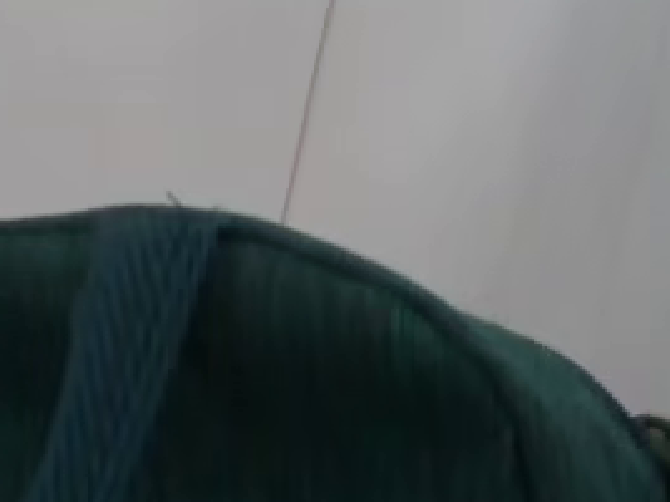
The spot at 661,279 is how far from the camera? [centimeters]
I'd say 107.8cm.
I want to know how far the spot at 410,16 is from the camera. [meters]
Roughly 0.802m from the viewpoint.
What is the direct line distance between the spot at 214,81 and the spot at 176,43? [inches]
roughly 1.2in
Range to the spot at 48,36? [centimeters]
60.2cm or so.
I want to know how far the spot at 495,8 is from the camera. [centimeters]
That's 86.6cm.
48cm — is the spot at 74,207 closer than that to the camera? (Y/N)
N
